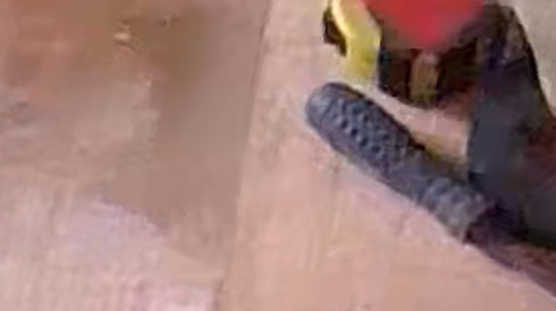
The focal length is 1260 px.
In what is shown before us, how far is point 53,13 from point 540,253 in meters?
1.552

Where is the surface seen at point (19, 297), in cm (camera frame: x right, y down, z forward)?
(-34.7, 19.1, 167.5)

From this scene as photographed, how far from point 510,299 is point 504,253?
1.7 centimetres

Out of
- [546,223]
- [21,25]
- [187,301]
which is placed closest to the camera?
[546,223]

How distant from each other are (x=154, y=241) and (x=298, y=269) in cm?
127.3

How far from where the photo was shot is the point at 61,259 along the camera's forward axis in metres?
1.697

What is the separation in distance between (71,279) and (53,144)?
30.0 cm

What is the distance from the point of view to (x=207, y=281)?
1694mm

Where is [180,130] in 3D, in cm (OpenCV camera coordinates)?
(-14.8, -3.9, 191.1)

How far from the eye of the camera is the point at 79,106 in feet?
6.315

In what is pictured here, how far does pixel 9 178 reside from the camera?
5.749 ft

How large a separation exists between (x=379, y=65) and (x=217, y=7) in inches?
55.73

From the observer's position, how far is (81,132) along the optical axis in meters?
1.916

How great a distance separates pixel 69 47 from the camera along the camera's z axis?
191.9 cm

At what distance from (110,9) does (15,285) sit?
47.0 cm

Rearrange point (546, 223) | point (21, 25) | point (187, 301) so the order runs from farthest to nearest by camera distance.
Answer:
point (21, 25) > point (187, 301) > point (546, 223)

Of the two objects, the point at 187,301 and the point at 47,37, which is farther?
the point at 47,37

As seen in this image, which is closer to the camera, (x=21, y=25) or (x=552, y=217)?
(x=552, y=217)

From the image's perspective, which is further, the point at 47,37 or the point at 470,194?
the point at 47,37

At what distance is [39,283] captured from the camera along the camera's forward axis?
167.9 cm

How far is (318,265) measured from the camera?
0.449 metres

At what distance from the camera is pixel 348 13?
46.2 cm

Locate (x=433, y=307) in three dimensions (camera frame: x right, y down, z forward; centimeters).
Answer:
(5.3, 5.2, 43.1)
